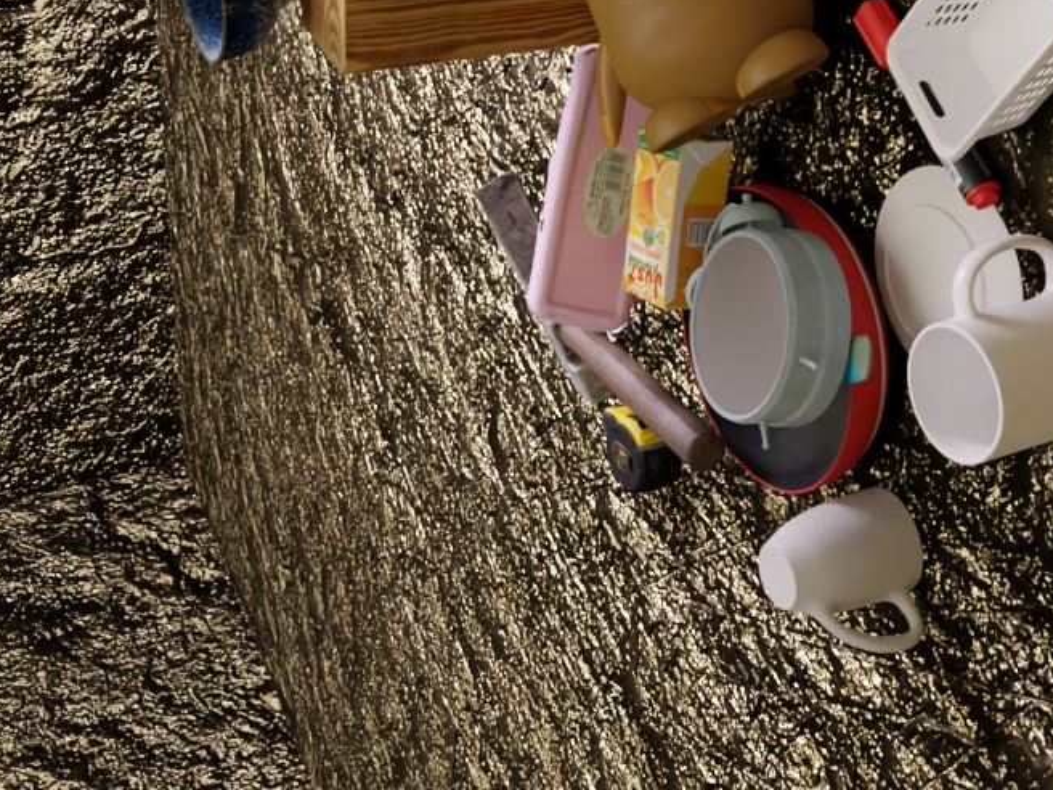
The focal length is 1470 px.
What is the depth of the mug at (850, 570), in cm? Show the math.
Edge pixels: (758, 570), (922, 570)
True size ≈ 10.6 cm
Size in pixels = 922 - 758 = 164 px
Distance = focal length · true size / size in pixels = 1470 · 10.6 / 164 = 95.0 cm
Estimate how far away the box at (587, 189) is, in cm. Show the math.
Edge pixels: (596, 49), (551, 324)
True size ≈ 20.6 cm
Size in pixels = √((596 - 551)² + (324 - 49)²) = 279 px
Distance = focal length · true size / size in pixels = 1470 · 20.6 / 279 = 108.5 cm
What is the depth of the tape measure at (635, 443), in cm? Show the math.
Edge pixels: (600, 410), (668, 483)
True size ≈ 8.4 cm
Size in pixels = √((668 - 600)² + (483 - 410)²) = 100 px
Distance = focal length · true size / size in pixels = 1470 · 8.4 / 100 = 123.5 cm
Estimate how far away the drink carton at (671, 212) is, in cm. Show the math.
Edge pixels: (692, 140), (671, 310)
True size ≈ 11.6 cm
Size in pixels = √((692 - 671)² + (310 - 140)²) = 171 px
Distance = focal length · true size / size in pixels = 1470 · 11.6 / 171 = 99.7 cm
